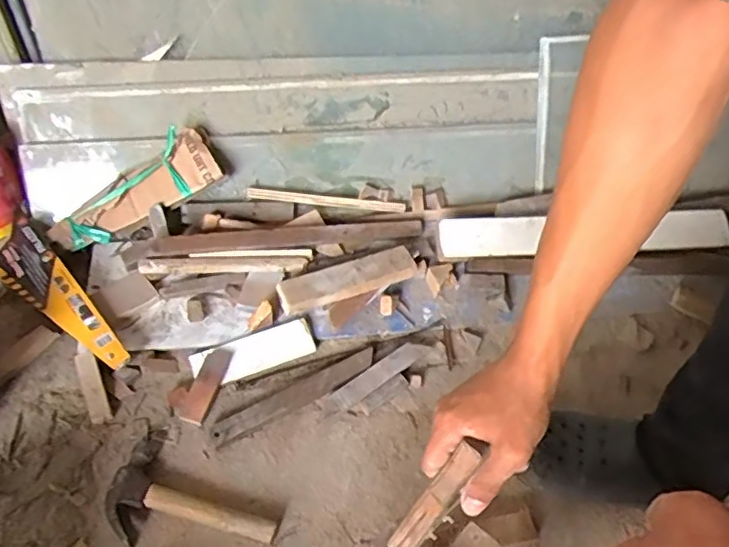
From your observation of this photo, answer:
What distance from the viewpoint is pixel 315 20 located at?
38.38 inches

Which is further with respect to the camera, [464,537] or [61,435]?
[61,435]

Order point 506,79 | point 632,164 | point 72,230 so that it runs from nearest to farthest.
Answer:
point 632,164 < point 72,230 < point 506,79

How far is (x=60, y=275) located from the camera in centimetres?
91.2

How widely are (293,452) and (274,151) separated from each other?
0.494m

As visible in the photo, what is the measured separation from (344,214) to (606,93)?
71.2 cm

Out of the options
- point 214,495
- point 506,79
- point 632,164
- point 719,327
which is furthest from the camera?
point 506,79

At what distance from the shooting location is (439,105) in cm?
106.4

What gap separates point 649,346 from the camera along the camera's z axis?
0.977 meters

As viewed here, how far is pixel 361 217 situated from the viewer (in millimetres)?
1052

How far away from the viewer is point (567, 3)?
1.024 m

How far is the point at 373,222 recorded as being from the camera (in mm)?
1036

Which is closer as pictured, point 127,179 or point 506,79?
point 127,179

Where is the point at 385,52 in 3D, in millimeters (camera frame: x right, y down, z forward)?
(33, -360, 1020)

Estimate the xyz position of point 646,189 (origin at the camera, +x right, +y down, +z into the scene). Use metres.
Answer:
(0.167, -0.049, 0.374)

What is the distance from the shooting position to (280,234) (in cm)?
97.3

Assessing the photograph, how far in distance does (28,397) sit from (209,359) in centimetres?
25.5

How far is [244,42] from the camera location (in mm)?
1011

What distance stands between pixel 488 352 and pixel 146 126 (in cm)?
64.1

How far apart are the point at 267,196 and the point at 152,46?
292 mm

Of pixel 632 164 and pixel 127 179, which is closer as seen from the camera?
pixel 632 164

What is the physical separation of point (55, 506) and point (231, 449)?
0.227 metres

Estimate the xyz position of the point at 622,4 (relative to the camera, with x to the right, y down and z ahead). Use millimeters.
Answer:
(139, -145, 346)
